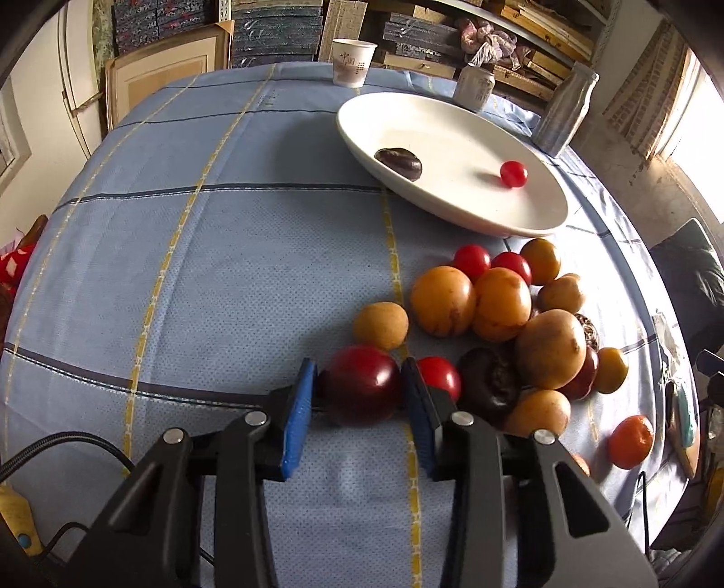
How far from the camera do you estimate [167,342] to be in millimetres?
132

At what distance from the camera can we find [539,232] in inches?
6.82

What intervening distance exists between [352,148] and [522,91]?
4.771 feet

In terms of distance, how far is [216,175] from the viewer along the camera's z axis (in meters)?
0.205

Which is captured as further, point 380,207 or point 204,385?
point 380,207

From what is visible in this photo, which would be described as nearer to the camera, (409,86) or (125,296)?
(125,296)

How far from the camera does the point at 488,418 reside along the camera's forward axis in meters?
0.126

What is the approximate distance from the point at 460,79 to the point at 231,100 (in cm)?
38.7

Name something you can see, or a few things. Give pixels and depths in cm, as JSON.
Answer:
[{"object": "dark red plum", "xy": [363, 385], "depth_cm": 10.8}, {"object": "dark wrinkled fruit", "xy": [399, 163], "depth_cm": 19.1}, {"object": "small red tomato", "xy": [514, 174], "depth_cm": 23.7}, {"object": "white oval plate", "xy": [475, 213], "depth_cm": 16.6}]

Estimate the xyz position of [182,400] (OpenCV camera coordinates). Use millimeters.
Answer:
(-93, 54, 119)

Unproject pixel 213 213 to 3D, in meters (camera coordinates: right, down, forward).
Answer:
(-0.108, -0.064, 0.183)

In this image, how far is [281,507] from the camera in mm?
103

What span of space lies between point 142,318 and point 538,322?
0.759 feet

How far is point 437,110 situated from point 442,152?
96 millimetres

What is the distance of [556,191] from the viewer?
9.28 inches

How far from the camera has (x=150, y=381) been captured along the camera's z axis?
119 millimetres

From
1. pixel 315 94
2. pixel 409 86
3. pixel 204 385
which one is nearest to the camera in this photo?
pixel 204 385

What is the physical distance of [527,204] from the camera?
244 mm
